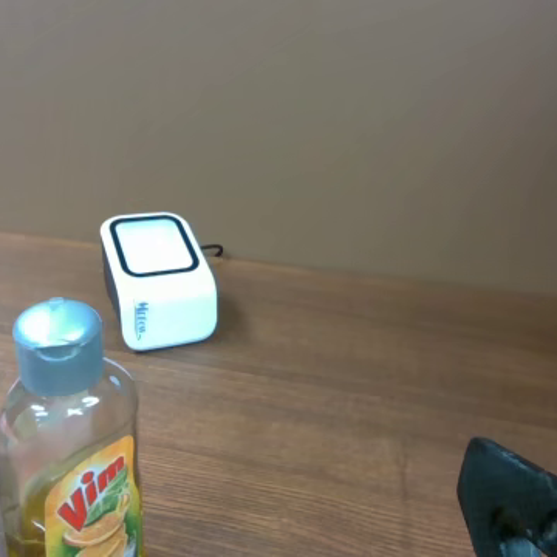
How far is the bottle located at column 65, row 457 displaced sideways from the gripper fingers? In millimetres, please. No need to be exact. left: 57
Along the direction of approach, how far does the bottle located at column 65, row 457 lie ahead of the tips? In millimetres, please. No need to be exact. 71
